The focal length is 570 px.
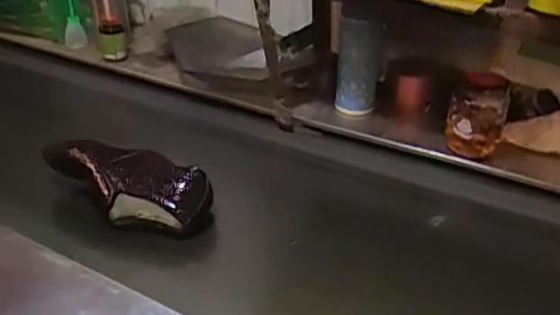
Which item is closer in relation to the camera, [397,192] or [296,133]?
[397,192]

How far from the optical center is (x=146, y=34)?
1288mm

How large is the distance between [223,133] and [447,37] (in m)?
0.45

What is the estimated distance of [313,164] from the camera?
3.114 feet

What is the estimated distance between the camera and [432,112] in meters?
1.05

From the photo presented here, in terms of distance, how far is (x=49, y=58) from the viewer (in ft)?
3.94

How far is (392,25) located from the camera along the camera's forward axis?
1.02 meters

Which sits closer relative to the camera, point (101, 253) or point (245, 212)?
point (101, 253)

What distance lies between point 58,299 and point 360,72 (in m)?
0.63

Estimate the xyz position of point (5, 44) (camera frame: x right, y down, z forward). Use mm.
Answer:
(-600, -247, 1248)

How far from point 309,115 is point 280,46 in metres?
0.15

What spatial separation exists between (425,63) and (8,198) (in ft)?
2.52

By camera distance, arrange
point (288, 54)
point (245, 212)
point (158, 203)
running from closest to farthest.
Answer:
point (158, 203), point (245, 212), point (288, 54)

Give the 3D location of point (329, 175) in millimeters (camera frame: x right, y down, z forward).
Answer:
(83, 29, 950)

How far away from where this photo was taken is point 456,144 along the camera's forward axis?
90.3 cm

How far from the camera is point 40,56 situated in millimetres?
1213

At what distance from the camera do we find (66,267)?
64.9 cm

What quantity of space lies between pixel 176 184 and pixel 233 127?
0.30m

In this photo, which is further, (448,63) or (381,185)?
(448,63)

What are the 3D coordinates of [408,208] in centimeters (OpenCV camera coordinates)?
(20.2, 8.0, 89.9)

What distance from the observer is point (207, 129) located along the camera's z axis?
104.8 cm

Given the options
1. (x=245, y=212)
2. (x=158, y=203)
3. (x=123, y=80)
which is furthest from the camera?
(x=123, y=80)

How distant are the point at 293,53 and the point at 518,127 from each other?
1.309 feet
